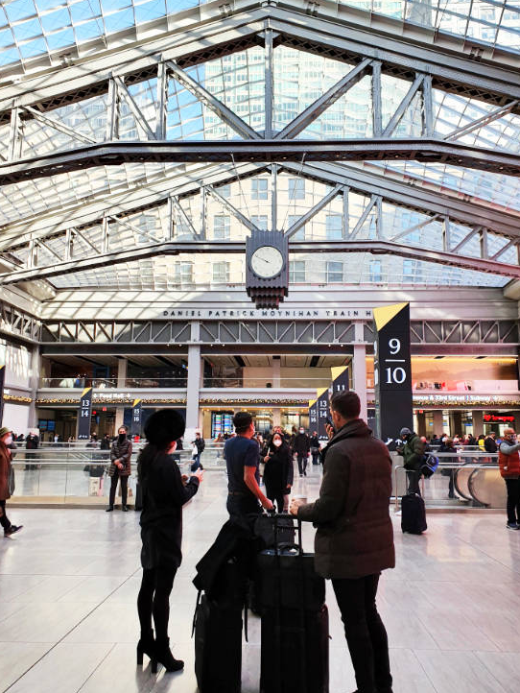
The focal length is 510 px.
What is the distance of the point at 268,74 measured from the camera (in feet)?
41.2

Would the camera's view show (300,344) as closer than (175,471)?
No

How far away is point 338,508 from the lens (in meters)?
2.99

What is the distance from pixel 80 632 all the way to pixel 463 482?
9630 mm

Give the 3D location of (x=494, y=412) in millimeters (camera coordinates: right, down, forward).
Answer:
(17852, 5007, 38814)

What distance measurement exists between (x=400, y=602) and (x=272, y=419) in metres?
35.9

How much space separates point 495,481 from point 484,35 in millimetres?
11468

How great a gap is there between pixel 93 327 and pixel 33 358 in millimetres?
5100

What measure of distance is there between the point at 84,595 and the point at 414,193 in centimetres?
2350

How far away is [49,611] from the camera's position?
186 inches

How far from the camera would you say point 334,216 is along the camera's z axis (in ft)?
110

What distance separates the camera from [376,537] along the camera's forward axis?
3051 mm

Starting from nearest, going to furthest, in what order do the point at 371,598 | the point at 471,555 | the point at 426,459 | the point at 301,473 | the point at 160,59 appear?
1. the point at 371,598
2. the point at 471,555
3. the point at 426,459
4. the point at 160,59
5. the point at 301,473

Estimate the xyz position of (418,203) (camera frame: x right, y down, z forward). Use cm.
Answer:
(738, -662, 2376)

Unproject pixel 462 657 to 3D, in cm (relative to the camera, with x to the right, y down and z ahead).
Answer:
(152, 232, 380)

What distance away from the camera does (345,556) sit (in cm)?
296

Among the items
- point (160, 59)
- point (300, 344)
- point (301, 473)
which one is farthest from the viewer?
point (300, 344)

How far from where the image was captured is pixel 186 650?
154 inches

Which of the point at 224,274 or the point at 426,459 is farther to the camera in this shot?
the point at 224,274

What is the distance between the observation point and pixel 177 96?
20.0 meters

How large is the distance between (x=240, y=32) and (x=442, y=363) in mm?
32293

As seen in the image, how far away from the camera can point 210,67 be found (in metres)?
19.5

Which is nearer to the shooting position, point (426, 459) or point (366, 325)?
point (426, 459)
